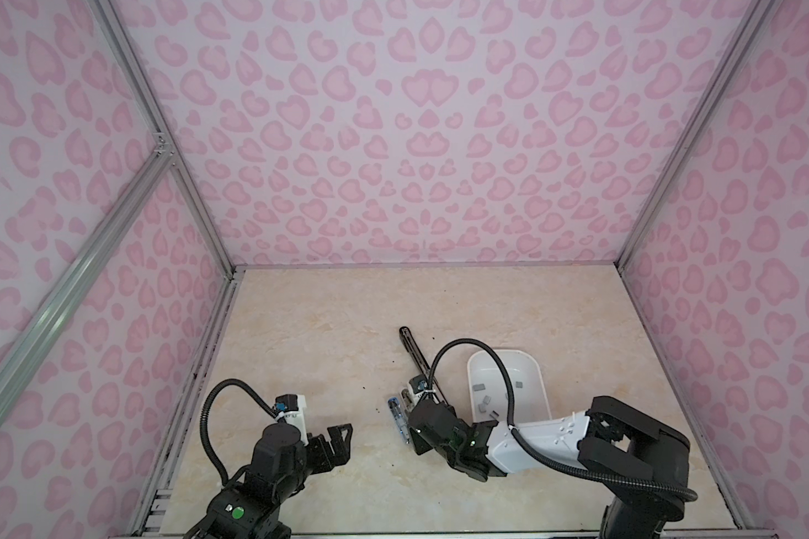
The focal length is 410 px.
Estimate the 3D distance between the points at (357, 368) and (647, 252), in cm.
86.8
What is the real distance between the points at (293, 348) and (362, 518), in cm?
44.2
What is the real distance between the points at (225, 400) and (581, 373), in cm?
84.8
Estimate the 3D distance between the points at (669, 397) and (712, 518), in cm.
25.9
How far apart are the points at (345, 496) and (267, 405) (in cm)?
27.8
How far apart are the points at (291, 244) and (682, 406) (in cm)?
110.8
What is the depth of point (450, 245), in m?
1.217
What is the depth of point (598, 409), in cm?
51.1
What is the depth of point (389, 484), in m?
0.841
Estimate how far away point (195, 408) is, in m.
0.975
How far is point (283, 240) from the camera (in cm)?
119.8
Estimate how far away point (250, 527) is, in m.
0.550
